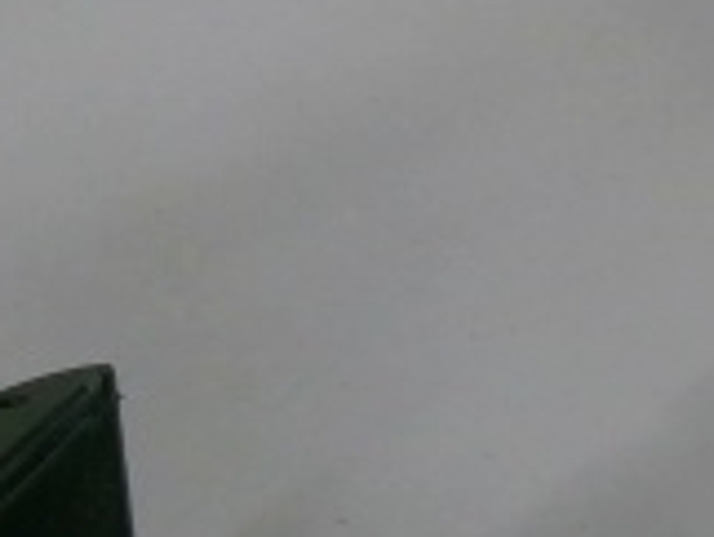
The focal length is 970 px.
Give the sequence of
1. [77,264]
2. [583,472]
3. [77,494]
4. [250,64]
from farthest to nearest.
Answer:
[250,64] → [77,264] → [583,472] → [77,494]

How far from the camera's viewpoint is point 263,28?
0.177 metres

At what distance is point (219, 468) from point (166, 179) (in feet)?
0.168

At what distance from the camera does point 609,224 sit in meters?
0.149

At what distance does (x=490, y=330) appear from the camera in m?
0.139

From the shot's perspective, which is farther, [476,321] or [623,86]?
[623,86]

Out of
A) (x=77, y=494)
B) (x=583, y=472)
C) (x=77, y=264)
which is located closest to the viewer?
(x=77, y=494)

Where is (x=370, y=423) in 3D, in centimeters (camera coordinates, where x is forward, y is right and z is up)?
(13.2, 0.2, -2.1)

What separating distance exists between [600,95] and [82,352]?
9.4 cm

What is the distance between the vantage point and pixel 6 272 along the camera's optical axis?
14.9 centimetres

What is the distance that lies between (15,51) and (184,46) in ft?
0.094

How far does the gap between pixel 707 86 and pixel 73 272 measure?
110 mm

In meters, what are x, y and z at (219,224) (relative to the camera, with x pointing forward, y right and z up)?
(0.153, -0.021, 0.007)

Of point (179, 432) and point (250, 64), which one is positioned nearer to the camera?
point (179, 432)

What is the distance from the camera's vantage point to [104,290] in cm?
14.6

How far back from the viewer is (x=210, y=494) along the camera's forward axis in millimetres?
127

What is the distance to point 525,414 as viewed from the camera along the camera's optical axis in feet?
0.430

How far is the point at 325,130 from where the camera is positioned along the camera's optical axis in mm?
163

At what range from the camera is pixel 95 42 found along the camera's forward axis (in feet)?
0.579

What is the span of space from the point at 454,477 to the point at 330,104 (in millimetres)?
70

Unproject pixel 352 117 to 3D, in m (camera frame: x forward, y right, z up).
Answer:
(0.164, 0.000, 0.025)
